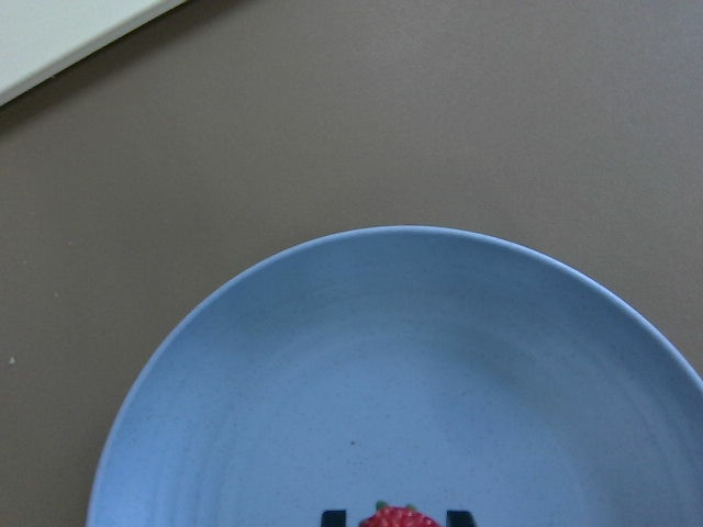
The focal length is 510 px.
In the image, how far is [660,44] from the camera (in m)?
0.210

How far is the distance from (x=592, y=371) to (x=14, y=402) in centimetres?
24.8

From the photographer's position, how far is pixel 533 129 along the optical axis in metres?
0.213

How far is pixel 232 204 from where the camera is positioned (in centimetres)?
23.0

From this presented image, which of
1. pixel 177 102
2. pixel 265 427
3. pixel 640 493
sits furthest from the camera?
pixel 177 102

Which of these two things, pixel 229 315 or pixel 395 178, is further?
pixel 395 178

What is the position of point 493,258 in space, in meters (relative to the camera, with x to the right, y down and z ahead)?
(0.052, -0.001, 0.186)

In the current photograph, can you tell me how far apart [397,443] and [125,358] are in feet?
0.411

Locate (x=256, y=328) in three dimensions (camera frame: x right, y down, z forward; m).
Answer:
(-0.038, 0.026, 0.198)

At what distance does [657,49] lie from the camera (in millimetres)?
210

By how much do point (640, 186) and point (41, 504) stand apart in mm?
287

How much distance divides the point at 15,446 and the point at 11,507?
0.086 feet

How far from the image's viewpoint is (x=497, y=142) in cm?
21.5

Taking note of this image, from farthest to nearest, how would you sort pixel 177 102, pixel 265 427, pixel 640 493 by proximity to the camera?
pixel 177 102 → pixel 265 427 → pixel 640 493

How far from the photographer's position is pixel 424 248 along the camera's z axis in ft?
0.620

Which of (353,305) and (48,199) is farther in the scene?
(48,199)

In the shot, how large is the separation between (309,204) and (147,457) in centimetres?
11.9

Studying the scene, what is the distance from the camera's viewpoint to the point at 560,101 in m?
0.213

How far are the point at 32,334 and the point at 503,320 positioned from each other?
21.2 cm

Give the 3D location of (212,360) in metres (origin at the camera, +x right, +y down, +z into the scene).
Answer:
(-0.054, 0.038, 0.196)

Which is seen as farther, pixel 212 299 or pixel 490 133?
pixel 490 133

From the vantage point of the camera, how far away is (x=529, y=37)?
0.220 m

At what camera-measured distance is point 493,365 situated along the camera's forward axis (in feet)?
0.643
